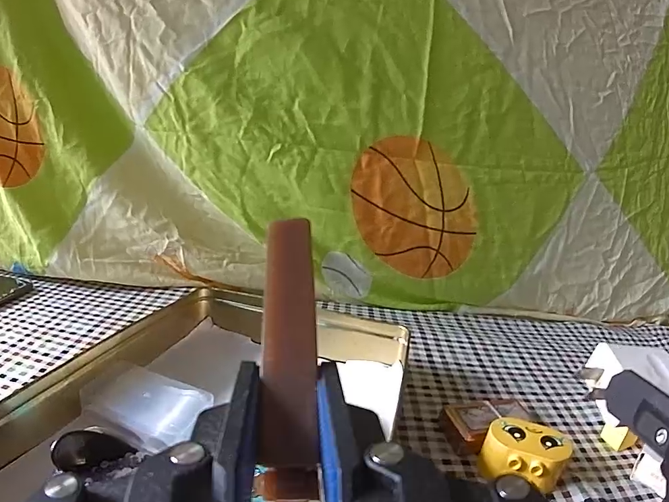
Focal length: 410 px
If this photo were flipped left to right, which half would the part of the gold tin tray @ x=23, y=420 appear in, right or left?
Answer:
right
Of right or left, which half of the picture contains the part of the gold tin tray @ x=23, y=420?
Answer:
left
